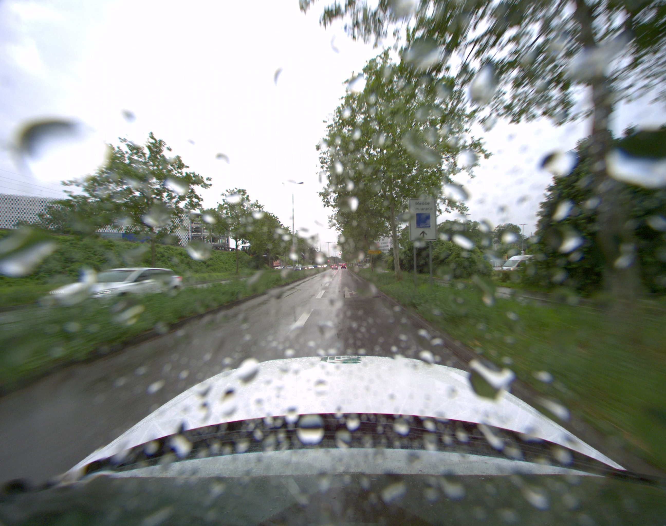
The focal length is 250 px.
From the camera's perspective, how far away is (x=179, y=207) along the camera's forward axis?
20591mm

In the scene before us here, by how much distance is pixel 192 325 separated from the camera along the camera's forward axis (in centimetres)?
644

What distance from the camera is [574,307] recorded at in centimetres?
459

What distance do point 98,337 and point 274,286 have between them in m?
11.0

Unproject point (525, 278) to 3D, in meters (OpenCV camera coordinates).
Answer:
(10.39, 0.90, 13.75)

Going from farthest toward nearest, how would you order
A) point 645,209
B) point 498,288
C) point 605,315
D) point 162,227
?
point 162,227 → point 498,288 → point 645,209 → point 605,315

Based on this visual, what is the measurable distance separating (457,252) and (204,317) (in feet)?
67.9

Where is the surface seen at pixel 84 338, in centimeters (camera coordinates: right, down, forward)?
(-429, 129, 423)

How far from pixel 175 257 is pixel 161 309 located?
4381 cm

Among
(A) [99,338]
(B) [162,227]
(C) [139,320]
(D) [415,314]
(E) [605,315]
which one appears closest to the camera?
(E) [605,315]

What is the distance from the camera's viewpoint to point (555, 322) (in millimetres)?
4645

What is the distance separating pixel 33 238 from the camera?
2609 centimetres

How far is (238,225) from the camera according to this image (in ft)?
97.8

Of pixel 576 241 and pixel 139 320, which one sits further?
pixel 576 241

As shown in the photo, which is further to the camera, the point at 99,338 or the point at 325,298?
the point at 325,298

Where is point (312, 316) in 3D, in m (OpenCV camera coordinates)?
(-0.74, 1.59, 7.32)

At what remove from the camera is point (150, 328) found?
5433 mm

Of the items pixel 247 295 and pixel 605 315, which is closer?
pixel 605 315

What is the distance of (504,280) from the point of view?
17.9 m

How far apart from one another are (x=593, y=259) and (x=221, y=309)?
13945 millimetres

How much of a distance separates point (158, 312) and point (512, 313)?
854 cm

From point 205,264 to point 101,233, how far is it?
3399 cm

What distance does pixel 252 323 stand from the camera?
6.47 m
